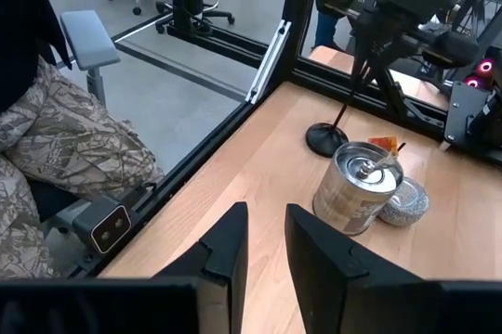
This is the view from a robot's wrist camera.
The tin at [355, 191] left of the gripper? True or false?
false
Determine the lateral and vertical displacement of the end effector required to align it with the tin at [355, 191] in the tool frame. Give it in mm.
Right by 106 mm; down by 79 mm.
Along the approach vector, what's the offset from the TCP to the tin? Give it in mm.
Approx. 185 mm.
